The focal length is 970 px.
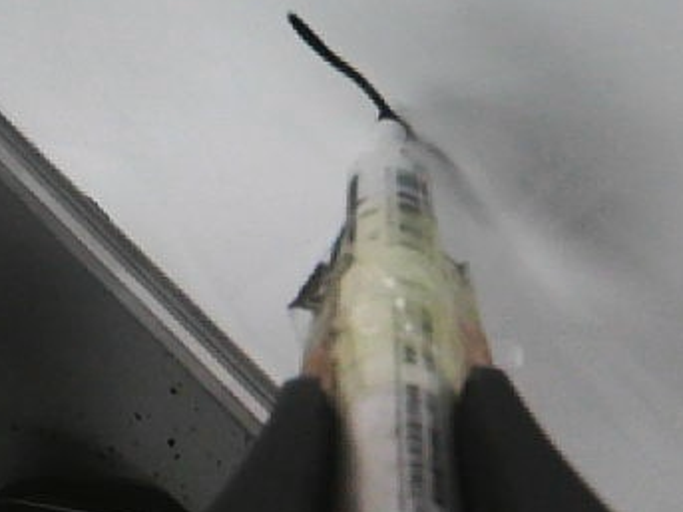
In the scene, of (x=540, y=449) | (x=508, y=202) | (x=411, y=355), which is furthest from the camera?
(x=508, y=202)

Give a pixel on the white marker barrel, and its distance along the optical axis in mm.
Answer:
(403, 385), 112 mm

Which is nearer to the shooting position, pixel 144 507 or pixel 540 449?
pixel 540 449

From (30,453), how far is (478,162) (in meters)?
1.099

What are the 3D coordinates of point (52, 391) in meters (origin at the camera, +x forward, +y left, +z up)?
(1.190, 0.338, -0.157)

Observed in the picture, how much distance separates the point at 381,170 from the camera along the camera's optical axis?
0.508 ft

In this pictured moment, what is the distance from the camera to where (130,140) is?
0.245 m

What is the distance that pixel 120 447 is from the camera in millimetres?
1162

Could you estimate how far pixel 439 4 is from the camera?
6.47 inches

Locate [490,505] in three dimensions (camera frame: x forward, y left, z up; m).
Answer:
(0.088, -0.013, -0.022)

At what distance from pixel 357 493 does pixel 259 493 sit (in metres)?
0.014

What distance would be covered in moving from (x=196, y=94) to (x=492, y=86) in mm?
80

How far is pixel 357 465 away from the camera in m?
0.102

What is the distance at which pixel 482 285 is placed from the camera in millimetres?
191

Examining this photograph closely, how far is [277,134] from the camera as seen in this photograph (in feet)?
0.681

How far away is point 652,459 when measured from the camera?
0.185m

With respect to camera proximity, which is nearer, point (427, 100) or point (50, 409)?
point (427, 100)

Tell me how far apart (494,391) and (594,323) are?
0.075 meters
